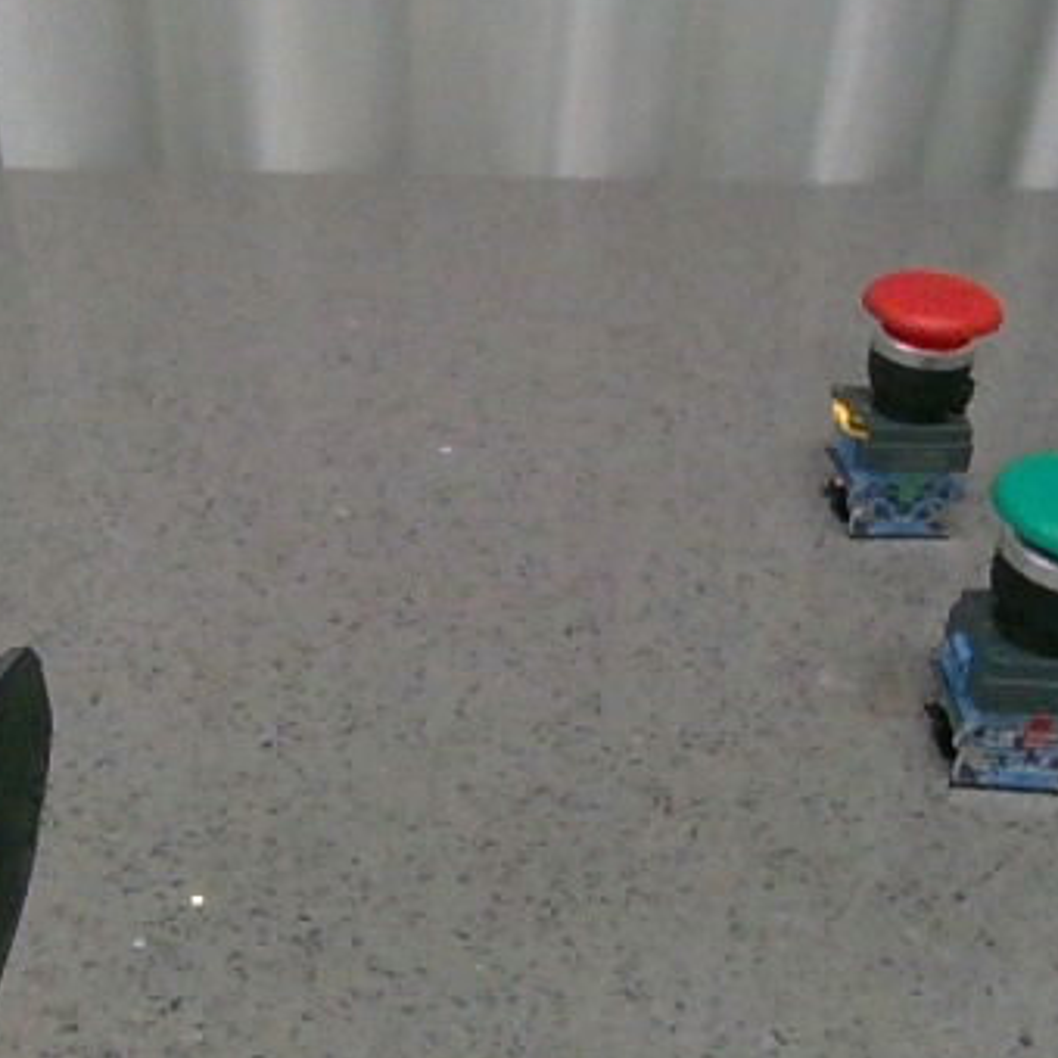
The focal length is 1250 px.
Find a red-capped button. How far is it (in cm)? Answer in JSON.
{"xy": [941, 312], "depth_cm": 34.6}
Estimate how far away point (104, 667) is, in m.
0.324
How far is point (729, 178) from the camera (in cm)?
67.4
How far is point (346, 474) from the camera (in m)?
0.408
